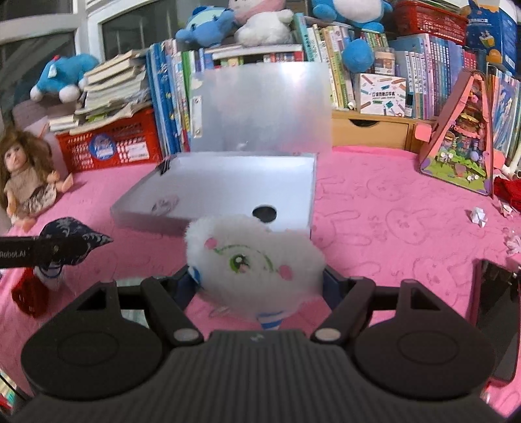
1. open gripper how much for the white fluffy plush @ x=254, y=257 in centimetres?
That'd be about 5.0 cm.
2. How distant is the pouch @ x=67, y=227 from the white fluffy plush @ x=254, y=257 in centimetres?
roughly 20.3 cm
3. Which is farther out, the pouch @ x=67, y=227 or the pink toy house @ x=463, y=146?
The more distant is the pink toy house.
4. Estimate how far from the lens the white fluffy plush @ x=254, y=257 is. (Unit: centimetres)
Depth: 11.6 cm.
